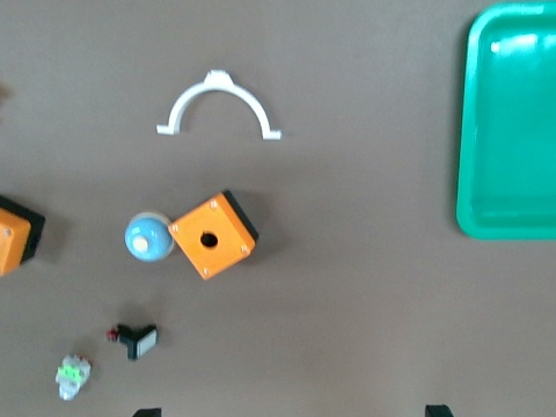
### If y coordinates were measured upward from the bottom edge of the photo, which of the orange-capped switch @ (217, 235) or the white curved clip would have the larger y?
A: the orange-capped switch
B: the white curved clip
B

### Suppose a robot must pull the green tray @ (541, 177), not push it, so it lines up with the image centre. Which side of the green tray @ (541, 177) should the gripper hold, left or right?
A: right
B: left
B

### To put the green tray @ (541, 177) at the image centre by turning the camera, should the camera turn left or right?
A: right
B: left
A

